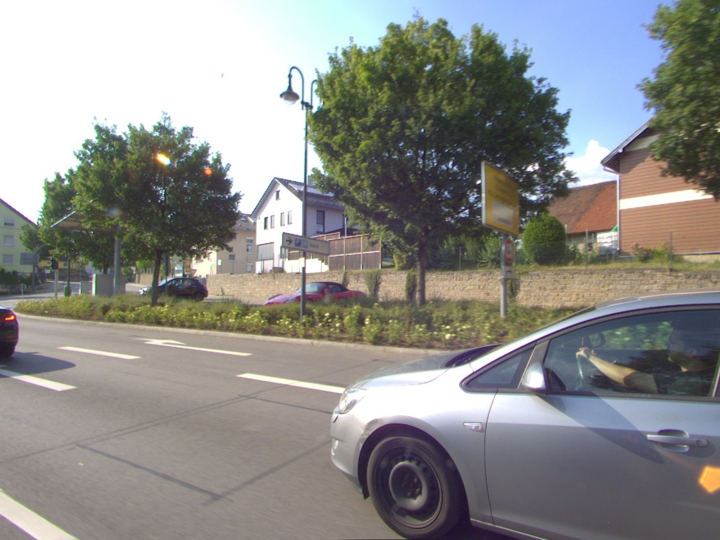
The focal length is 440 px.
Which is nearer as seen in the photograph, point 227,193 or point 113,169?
point 113,169

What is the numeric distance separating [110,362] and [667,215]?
68.6ft

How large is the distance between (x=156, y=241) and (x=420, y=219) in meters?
10.8

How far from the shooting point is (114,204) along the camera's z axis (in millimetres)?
18482

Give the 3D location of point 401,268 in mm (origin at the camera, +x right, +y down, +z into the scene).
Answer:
(2688, -71, 28174)

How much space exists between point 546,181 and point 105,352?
438 inches

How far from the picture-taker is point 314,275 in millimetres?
33559

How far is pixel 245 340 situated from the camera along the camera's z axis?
11.6 m

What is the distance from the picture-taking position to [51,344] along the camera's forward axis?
36.6 feet

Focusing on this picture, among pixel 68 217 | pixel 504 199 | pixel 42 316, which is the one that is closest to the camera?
pixel 504 199

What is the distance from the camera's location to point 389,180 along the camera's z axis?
10.8m

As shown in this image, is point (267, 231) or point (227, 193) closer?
point (227, 193)

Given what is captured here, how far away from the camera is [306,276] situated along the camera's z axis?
1357 inches

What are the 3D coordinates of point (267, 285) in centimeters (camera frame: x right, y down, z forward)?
(-815, 135, 3953)

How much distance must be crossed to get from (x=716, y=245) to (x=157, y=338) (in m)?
20.6

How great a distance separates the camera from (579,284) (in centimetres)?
1776

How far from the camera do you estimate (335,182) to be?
556 inches

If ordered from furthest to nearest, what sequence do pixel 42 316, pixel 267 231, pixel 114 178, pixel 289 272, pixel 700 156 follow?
pixel 267 231 → pixel 289 272 → pixel 42 316 → pixel 114 178 → pixel 700 156

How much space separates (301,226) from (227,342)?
3394 centimetres

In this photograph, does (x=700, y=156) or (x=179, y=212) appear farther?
(x=179, y=212)

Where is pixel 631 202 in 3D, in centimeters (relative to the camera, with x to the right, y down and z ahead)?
(1246, -301, 1962)

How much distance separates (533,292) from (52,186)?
25.1 meters

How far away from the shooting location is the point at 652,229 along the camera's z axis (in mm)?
18873
